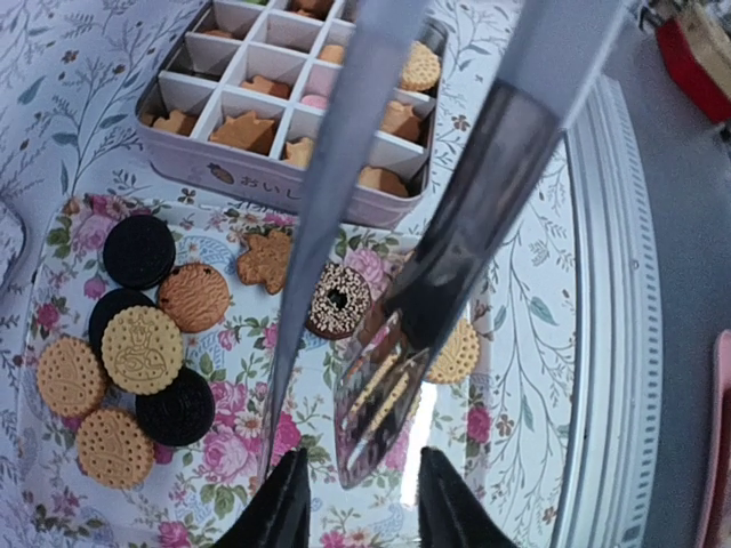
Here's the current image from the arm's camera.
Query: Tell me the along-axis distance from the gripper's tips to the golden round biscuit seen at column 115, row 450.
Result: Roughly 4.8 cm.
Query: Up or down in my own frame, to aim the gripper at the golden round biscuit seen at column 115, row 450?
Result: Move down.
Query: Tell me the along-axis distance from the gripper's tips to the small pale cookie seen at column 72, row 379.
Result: Roughly 6.7 cm.
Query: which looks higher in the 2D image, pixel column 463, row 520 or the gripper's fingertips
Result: The gripper's fingertips are higher in the 2D image.
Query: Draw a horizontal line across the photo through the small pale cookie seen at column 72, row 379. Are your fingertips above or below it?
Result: The fingertips appear below the small pale cookie seen at column 72, row 379 in the photo.
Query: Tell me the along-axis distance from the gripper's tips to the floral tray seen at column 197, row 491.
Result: Roughly 5.1 cm.
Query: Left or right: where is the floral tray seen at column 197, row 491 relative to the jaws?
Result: Hmm, left.
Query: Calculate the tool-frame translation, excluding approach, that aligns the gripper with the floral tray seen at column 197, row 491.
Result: To center the floral tray seen at column 197, row 491 on the tool axis, the gripper moves 9.6 cm to the left and 10.9 cm down.
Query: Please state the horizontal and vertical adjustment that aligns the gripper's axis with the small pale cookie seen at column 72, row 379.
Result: Shift 16.6 cm to the left and 4.5 cm down.
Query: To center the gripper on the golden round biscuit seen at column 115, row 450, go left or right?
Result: Left, judging by the image.
